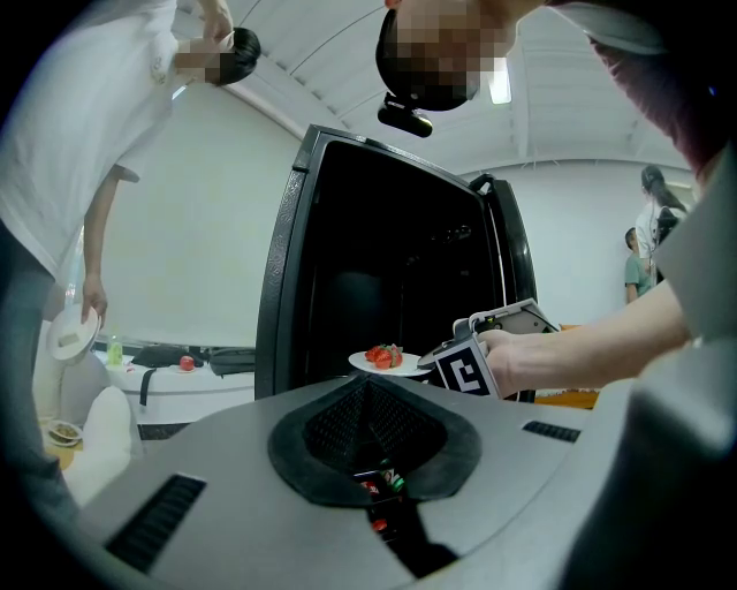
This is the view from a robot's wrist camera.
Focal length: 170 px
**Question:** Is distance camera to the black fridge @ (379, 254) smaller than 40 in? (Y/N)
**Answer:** Y

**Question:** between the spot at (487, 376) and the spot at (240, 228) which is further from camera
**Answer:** the spot at (240, 228)

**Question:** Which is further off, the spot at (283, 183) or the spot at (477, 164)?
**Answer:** the spot at (477, 164)

